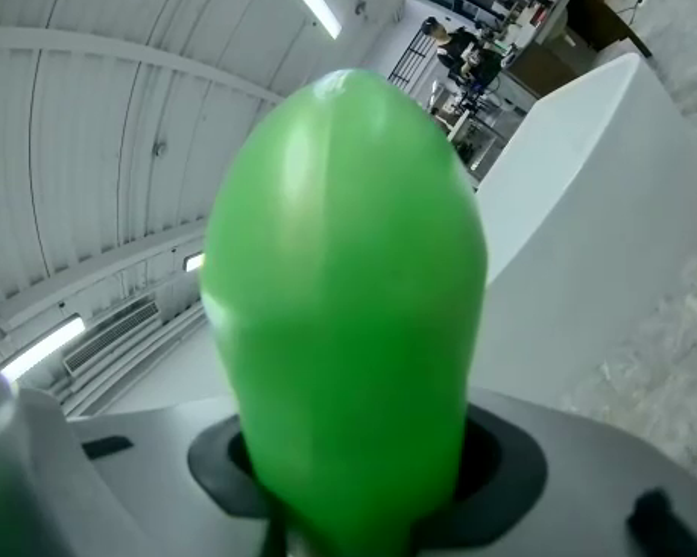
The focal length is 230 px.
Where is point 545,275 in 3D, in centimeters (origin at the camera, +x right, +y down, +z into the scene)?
(49.7, -0.3, 46.2)

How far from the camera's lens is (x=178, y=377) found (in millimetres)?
2598

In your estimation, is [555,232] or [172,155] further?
[172,155]

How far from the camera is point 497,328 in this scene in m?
0.56

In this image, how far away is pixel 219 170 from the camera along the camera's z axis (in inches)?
98.43

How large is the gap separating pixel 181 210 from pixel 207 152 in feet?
2.40

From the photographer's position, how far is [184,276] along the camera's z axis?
118.32 inches

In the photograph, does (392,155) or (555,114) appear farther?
(555,114)

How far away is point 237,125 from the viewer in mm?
2257

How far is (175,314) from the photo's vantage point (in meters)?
3.20

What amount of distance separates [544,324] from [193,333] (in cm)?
401.7

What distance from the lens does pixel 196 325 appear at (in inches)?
128.53

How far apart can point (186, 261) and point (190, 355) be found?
142.6 centimetres

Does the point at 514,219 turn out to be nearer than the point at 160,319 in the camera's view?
Yes

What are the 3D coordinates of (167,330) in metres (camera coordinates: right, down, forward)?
(-2.420, 0.706, 2.642)

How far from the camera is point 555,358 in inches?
21.53

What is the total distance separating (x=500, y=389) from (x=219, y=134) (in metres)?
3.16
